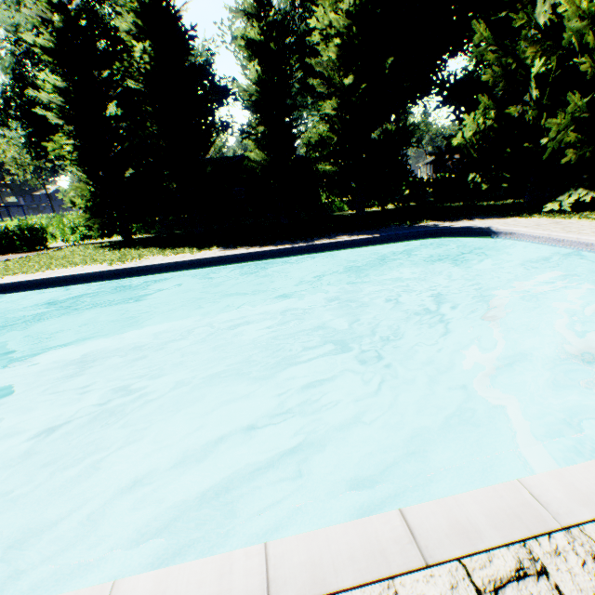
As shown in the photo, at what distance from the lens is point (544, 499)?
1825 millimetres

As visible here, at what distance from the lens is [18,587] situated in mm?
3967

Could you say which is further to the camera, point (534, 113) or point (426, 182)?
point (426, 182)

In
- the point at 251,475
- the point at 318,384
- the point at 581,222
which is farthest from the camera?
the point at 581,222

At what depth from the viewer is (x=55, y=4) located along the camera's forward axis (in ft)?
45.4

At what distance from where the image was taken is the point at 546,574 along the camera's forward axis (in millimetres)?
1525

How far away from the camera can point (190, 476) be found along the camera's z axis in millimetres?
5172

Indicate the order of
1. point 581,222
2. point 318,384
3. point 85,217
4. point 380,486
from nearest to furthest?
point 380,486 < point 318,384 < point 581,222 < point 85,217

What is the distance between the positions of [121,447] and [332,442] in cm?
430

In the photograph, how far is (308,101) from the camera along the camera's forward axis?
30281mm

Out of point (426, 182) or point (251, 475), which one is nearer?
point (251, 475)

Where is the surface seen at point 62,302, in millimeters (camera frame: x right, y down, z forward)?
(-8156, 178, 10336)

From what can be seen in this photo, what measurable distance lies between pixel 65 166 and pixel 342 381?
37815mm

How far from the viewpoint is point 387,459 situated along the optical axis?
4.89 m

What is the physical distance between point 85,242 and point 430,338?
2299 centimetres

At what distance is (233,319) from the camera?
37.9ft

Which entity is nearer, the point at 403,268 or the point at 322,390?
the point at 322,390

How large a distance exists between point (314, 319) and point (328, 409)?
14.8 feet

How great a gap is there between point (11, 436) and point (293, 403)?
665 centimetres

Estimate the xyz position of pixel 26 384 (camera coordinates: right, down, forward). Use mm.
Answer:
(-8362, 2682, 9180)

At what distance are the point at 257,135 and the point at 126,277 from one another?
11.2m

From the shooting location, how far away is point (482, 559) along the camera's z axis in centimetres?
161

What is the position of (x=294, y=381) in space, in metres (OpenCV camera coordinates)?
(-0.08, 2.05, 7.25)
